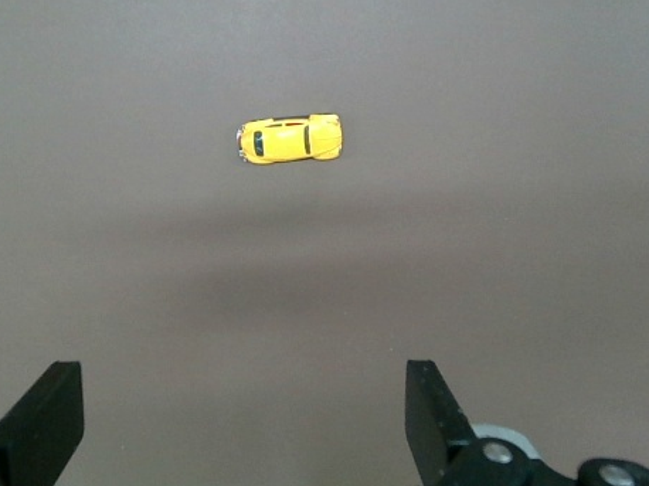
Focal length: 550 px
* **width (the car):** 46 millimetres
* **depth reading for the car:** 559 millimetres
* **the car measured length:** 109 millimetres
